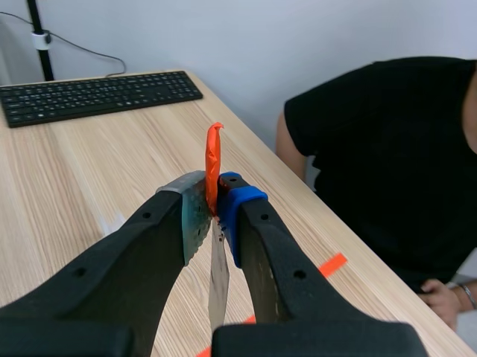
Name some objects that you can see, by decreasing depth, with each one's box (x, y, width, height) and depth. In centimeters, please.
black pole: [27, 0, 27, 81], 59.9 cm
black keyboard: [0, 71, 203, 56], 55.1 cm
orange tape strip: [196, 253, 151, 104], 50.3 cm

